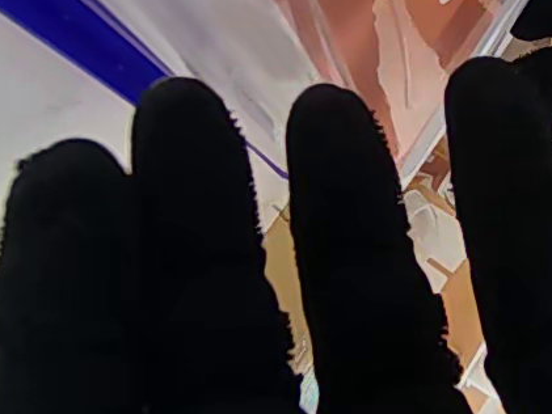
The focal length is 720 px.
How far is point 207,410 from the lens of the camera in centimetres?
9.7

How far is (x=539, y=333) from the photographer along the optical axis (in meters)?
0.097

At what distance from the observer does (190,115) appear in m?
0.118

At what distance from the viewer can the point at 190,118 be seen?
0.386 feet

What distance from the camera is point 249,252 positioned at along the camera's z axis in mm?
111

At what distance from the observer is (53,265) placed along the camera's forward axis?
0.340 ft

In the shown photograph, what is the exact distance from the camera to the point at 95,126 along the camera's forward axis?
0.729ft

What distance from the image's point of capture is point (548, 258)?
0.099 metres

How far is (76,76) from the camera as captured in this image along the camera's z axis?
0.673 feet
